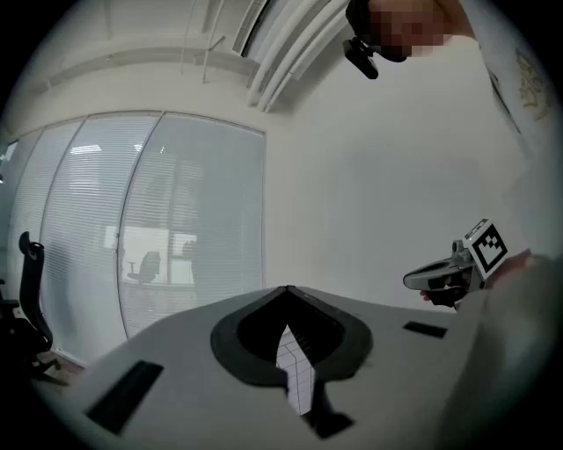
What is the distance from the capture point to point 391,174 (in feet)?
1.694

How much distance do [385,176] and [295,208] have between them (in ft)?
2.588

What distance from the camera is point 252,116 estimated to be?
1.249 m

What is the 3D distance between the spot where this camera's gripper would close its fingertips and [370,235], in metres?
0.653

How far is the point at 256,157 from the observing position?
3.839ft

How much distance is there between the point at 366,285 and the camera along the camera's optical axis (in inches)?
22.32

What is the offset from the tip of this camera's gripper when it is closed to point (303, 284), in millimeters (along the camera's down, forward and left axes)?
(431, 881, -162)

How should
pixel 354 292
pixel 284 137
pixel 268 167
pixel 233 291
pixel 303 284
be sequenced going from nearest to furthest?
1. pixel 354 292
2. pixel 233 291
3. pixel 303 284
4. pixel 268 167
5. pixel 284 137

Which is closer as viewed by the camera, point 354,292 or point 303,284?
point 354,292

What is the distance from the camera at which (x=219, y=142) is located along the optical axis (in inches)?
40.09

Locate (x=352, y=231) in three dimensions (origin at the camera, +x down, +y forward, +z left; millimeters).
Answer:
(45, 693, -391)

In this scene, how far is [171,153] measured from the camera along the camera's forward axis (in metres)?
0.802

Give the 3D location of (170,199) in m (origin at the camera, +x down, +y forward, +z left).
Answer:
(-0.174, 0.769, 0.797)

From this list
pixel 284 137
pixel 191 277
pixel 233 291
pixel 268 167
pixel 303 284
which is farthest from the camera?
pixel 284 137

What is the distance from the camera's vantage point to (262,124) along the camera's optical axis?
4.206ft

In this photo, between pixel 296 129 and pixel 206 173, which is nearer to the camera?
pixel 206 173

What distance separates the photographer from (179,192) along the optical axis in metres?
0.807

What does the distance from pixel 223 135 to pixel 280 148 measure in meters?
0.591

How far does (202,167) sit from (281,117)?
1.257 meters

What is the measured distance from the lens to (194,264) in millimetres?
782

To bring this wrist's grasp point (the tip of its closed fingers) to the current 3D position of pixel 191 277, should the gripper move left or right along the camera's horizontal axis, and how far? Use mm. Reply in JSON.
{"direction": "left", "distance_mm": 620}

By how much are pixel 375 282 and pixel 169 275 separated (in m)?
1.199

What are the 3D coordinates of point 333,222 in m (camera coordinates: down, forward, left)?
(-0.005, 0.813, -0.327)

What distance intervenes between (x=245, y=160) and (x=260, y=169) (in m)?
0.158

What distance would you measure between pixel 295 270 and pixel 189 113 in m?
1.806

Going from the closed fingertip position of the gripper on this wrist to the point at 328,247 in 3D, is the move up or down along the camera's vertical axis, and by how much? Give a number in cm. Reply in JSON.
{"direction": "down", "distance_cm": 10.2}
